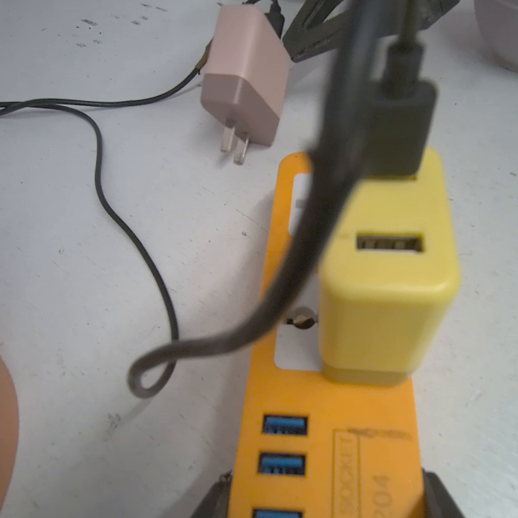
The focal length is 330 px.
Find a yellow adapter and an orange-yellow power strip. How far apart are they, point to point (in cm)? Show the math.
Yellow adapter: at (389, 266), depth ~ 6.6 cm
Orange-yellow power strip: at (328, 480), depth ~ 8.2 cm
Gap in the image plane ~ 5.0 cm
Depth gap = 8.2 - 6.6 = 1.6 cm
Total distance = sqrt(gap in the image plane**2 + depth gap**2) = sqrt(5.0**2 + 1.6**2) = 5.2 cm
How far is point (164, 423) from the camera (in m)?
0.122
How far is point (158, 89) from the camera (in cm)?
23.4
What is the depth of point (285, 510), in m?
0.079
